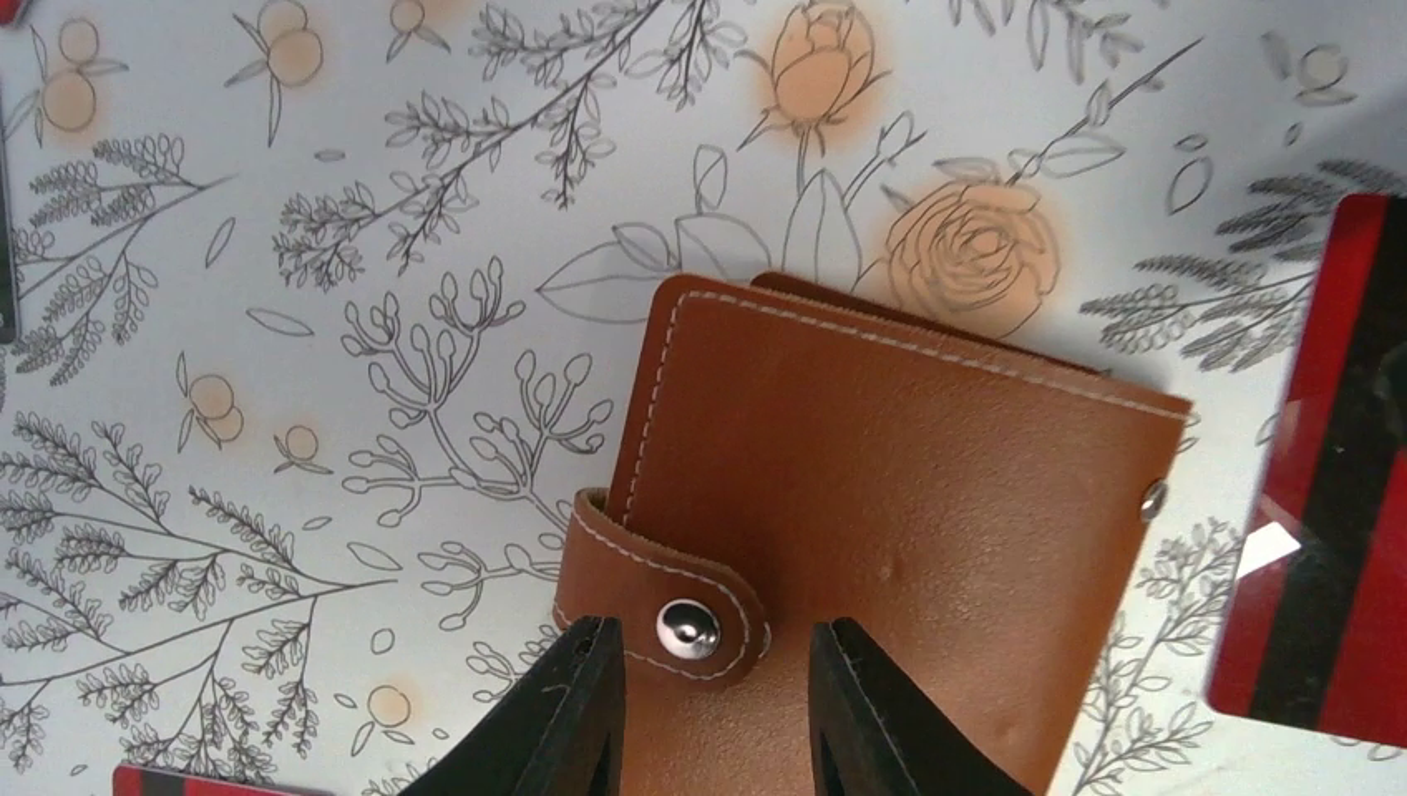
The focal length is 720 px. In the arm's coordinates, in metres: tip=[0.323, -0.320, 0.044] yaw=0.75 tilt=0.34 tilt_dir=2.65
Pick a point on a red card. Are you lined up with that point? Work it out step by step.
Red card: pixel (1311, 654)
Spot straight below the gripper: (727, 627)
Error right in the image ~ 0.095 m
Error up in the image ~ -0.012 m
Image right, in the arm's axes = (cos(yaw), sin(yaw)) = (cos(0.75), sin(0.75)) = (0.732, 0.682)
Image up, in the arm's axes = (-sin(yaw), cos(yaw)) = (-0.682, 0.732)
Move = error right * image right + error up * image up = 0.095 * (0.732, 0.682) + (-0.012) * (-0.682, 0.732) = (0.078, 0.056) m
Goal = tip + move = (0.323, -0.320) + (0.078, 0.056) = (0.401, -0.264) m
Length of the move = sqrt(0.078**2 + 0.056**2) = 0.096 m
Lined up (within 0.02 m)? 0.096 >= 0.02, so no
